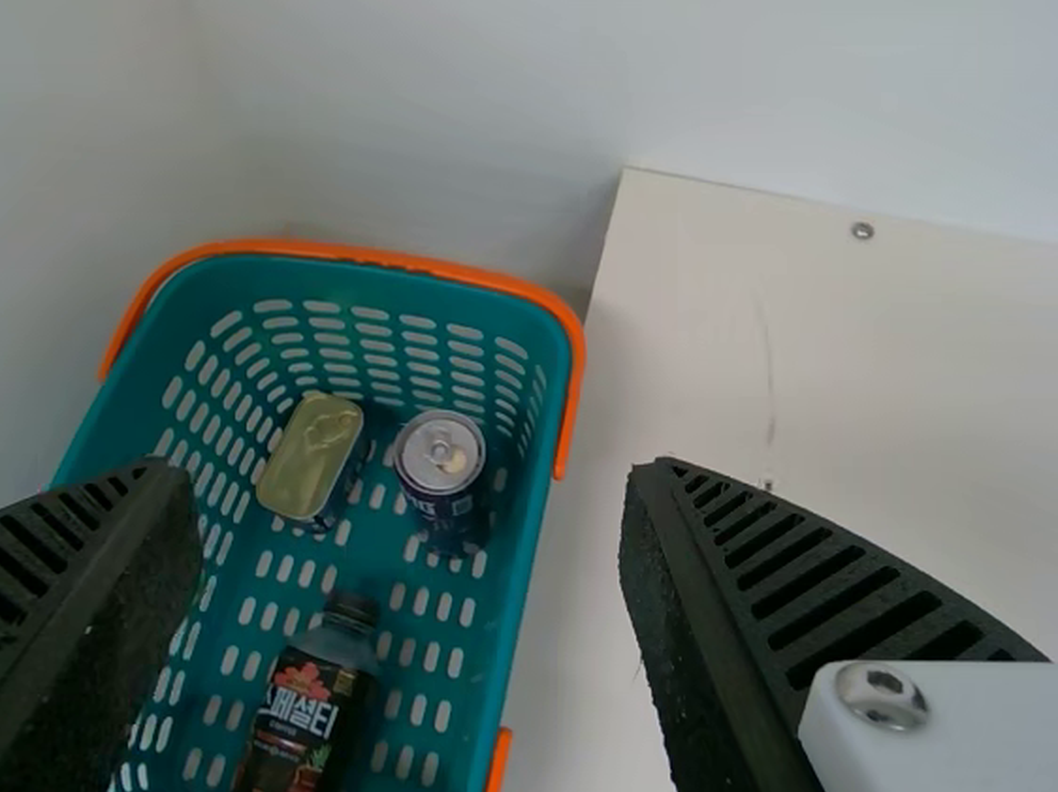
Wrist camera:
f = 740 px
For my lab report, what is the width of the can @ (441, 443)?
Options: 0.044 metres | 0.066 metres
0.044 metres
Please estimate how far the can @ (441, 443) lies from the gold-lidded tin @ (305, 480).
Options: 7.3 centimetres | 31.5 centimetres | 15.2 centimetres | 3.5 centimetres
15.2 centimetres
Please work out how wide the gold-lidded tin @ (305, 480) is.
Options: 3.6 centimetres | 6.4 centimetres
6.4 centimetres
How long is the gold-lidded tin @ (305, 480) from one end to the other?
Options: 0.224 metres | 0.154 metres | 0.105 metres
0.105 metres
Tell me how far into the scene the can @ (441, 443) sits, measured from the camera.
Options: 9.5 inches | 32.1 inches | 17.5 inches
17.5 inches
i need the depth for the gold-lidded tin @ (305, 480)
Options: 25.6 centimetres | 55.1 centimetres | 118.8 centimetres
55.1 centimetres
